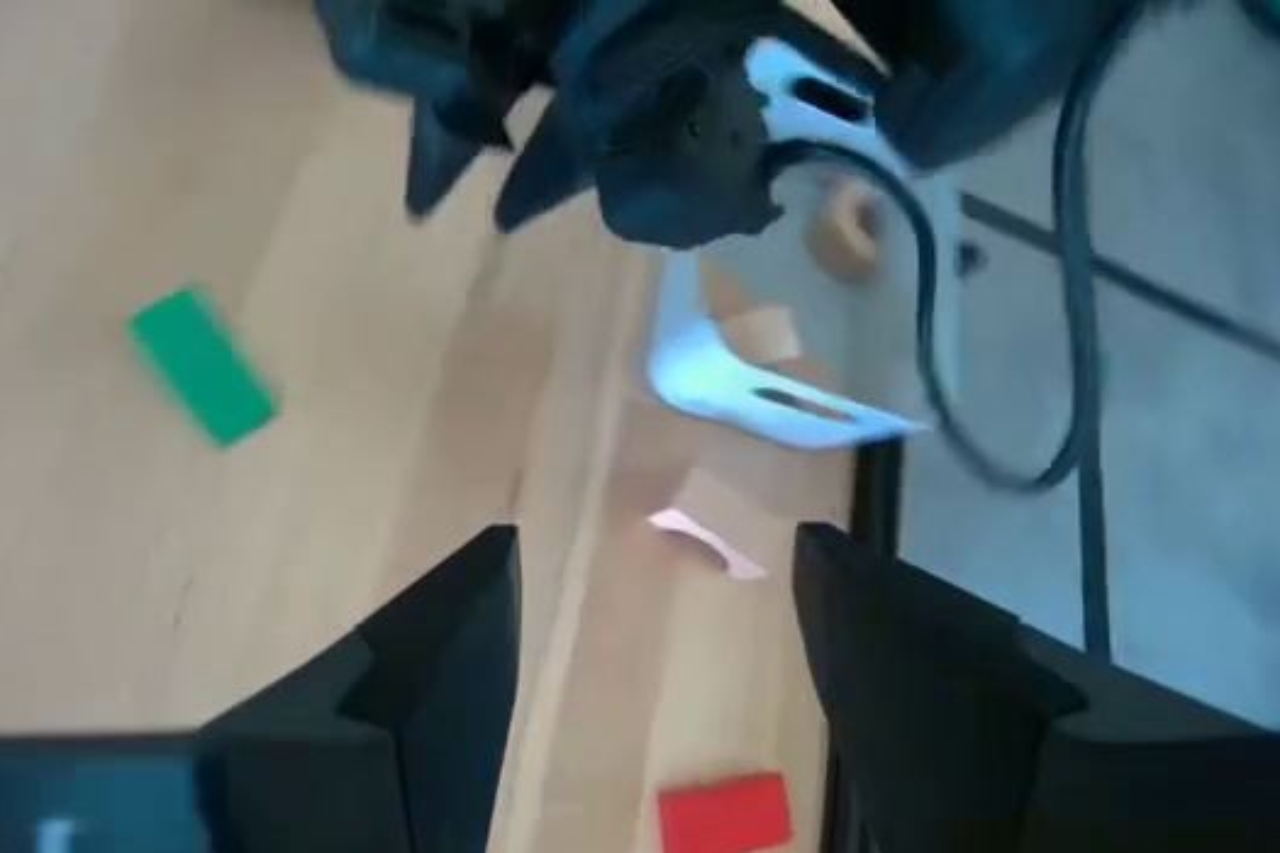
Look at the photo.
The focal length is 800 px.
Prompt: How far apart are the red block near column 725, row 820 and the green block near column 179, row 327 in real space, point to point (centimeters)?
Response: 32.3 cm

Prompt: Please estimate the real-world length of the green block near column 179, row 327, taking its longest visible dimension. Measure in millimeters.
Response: 65 mm

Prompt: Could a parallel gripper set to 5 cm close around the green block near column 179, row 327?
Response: Yes

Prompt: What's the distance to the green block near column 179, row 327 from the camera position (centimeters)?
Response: 33.0 cm

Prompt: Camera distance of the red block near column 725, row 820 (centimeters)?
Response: 36.1 cm

